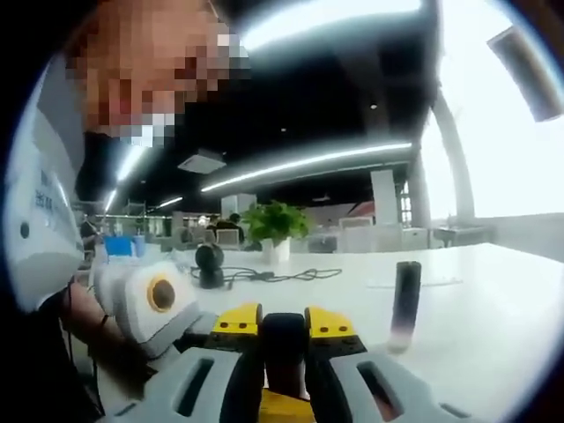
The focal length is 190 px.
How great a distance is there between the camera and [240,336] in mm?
68

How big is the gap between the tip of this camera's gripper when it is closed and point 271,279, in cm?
50.7

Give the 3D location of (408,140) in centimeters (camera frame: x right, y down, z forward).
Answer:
(238.2, -154.8, 301.0)

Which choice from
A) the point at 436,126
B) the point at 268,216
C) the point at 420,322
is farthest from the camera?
the point at 436,126

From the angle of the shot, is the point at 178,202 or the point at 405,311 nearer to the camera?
the point at 405,311

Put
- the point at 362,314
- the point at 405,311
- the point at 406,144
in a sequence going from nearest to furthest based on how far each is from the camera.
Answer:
the point at 405,311 < the point at 362,314 < the point at 406,144

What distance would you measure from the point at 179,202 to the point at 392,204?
578.8cm

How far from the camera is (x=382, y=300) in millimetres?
346

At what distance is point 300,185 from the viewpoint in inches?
202.57

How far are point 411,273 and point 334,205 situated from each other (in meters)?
4.86

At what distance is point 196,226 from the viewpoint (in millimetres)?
4616

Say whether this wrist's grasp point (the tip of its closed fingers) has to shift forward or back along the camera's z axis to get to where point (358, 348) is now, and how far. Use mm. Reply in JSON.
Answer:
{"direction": "back", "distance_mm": 68}

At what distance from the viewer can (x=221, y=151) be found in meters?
3.38

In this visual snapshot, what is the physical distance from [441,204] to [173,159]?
17.142 ft

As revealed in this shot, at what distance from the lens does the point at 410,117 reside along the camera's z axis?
2328 millimetres

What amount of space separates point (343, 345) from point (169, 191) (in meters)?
5.81

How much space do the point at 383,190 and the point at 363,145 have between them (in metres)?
1.62

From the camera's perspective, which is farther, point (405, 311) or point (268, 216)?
point (268, 216)

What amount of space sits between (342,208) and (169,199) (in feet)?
16.28

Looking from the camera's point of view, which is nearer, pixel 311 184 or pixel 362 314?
pixel 362 314

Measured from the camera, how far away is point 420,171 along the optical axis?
328.2 centimetres

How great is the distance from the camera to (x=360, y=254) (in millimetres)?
968

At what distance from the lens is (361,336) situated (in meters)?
0.23

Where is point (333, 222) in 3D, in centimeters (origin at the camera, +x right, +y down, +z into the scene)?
(114.2, 15.1, 491.5)

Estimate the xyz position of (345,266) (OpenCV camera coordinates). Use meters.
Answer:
(0.222, 0.204, 0.725)

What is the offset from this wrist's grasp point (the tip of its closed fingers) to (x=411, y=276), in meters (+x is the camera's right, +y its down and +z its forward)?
(0.129, 0.014, 0.048)

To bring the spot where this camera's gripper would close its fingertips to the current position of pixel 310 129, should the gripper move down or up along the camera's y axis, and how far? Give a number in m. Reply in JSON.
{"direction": "up", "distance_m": 1.540}
